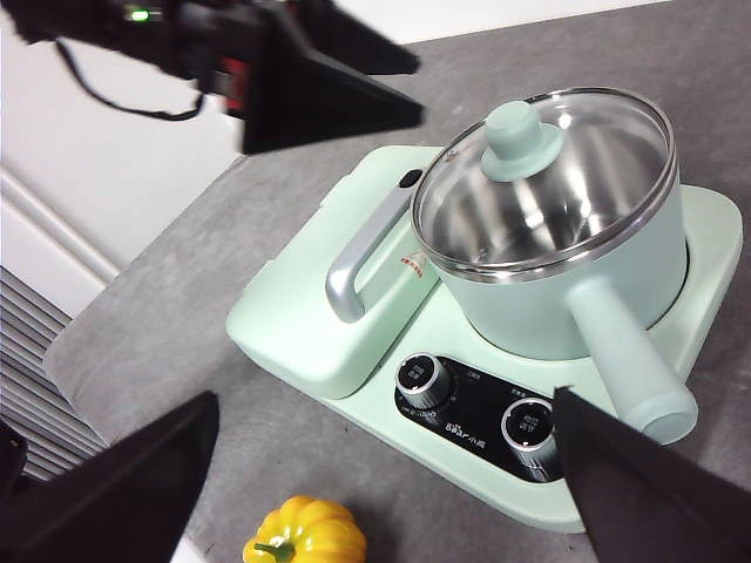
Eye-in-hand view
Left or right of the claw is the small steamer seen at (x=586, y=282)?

Right

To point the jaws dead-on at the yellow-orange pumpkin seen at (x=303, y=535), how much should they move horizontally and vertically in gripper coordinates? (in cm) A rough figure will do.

5cm left and 20cm down

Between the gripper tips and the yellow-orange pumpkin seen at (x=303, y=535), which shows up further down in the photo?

The yellow-orange pumpkin seen at (x=303, y=535)

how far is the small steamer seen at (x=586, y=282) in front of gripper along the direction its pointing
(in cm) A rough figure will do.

Approx. 15cm

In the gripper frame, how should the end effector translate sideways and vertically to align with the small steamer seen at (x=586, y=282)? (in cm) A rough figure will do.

10cm right and 3cm down

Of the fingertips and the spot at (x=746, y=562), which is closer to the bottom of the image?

The spot at (x=746, y=562)

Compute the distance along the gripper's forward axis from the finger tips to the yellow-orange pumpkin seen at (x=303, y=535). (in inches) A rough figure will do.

Approx. 6in

